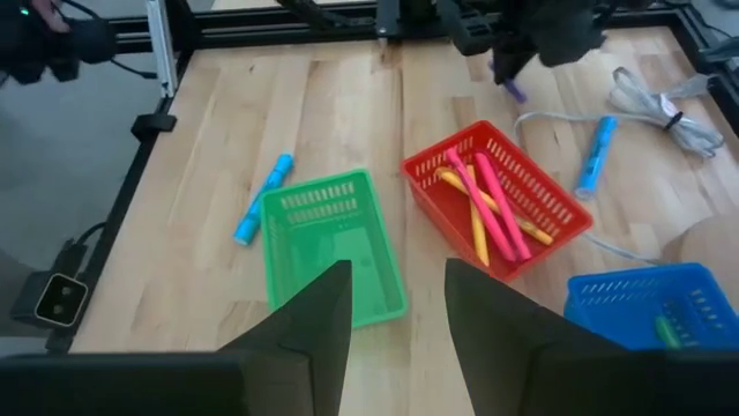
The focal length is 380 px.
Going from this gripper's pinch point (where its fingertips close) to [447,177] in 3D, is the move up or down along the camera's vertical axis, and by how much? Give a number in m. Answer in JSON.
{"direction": "up", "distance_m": 0.054}

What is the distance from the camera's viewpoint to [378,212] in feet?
1.16

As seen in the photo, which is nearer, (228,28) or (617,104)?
(617,104)

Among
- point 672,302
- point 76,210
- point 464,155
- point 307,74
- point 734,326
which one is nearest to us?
point 734,326

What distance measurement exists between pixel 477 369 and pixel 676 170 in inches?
18.45

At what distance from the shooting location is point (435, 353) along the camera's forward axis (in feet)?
1.11

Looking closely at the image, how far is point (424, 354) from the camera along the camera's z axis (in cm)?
34.0

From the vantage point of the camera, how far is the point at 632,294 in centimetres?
32.9

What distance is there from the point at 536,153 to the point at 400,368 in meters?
0.29

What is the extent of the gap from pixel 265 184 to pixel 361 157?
0.12 metres

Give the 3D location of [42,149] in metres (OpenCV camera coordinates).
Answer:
(-1.485, -0.282, 1.701)

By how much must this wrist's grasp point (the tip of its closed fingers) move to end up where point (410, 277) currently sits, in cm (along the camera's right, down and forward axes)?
(3.5, 4.9, 26.8)

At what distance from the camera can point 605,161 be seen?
1.405ft

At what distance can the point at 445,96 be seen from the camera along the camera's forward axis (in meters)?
0.50

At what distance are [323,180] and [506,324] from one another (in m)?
0.32

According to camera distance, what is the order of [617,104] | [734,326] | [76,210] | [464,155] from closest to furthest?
1. [734,326]
2. [464,155]
3. [617,104]
4. [76,210]

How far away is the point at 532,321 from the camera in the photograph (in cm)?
6.7

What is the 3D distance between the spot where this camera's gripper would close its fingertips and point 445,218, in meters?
0.24

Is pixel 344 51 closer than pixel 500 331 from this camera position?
No

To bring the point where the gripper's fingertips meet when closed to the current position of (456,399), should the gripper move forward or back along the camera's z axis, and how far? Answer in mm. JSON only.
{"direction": "forward", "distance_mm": 209}

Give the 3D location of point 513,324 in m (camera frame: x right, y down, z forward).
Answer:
(0.027, 0.020, 0.067)

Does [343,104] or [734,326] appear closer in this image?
[734,326]

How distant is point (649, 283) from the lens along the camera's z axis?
1.041 feet

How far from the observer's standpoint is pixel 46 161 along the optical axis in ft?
5.45

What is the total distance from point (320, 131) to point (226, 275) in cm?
21.5

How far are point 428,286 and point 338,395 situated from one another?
0.30 meters

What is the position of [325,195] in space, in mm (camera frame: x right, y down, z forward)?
(-42, -16, 390)
